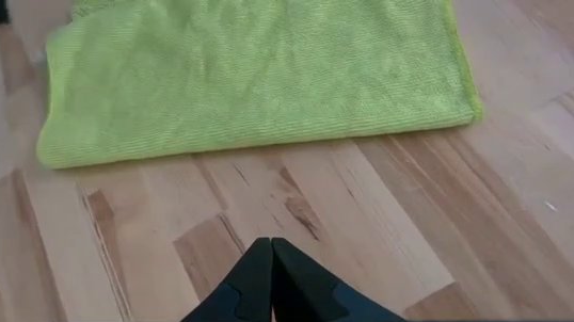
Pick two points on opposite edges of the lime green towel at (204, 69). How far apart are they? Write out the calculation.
Physical span ≈ 30.4 cm
Endpoints: (51, 86), (459, 43)
Apparent span = sqrt((459 - 51)^2 + (86 - 43)^2) = 410 px
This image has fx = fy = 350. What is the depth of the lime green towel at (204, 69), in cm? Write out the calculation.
Depth = focal length * physical span / apparent span = 350 * 30.4 / 410 = 26.0 cm
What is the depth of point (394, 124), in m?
0.21
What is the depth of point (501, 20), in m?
0.21
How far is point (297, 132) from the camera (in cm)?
22.6
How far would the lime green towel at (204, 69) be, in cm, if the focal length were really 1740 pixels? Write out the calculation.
Depth = focal length * physical span / apparent span = 1740 * 30.4 / 410 = 129.0 cm
